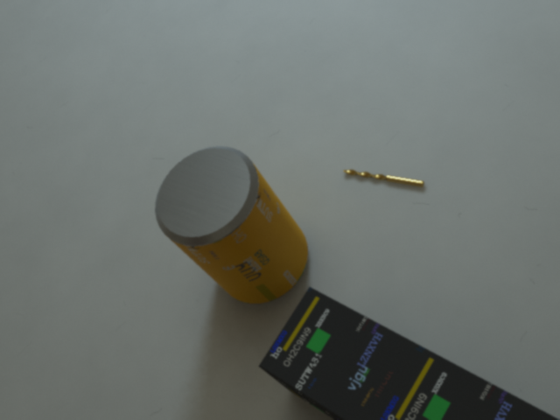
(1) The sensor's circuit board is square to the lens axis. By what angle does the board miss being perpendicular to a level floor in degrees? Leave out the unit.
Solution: 55
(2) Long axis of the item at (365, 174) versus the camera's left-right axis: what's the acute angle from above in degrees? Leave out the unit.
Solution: 23
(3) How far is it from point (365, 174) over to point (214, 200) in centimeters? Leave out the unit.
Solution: 14.7
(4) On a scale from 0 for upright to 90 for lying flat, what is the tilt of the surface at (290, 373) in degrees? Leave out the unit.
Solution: 90
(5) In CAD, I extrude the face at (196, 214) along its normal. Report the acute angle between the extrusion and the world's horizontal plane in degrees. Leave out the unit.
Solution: 90
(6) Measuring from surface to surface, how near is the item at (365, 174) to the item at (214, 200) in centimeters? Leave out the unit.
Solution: 5.6
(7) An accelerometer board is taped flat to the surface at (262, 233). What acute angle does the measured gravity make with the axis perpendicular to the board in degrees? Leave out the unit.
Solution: 90
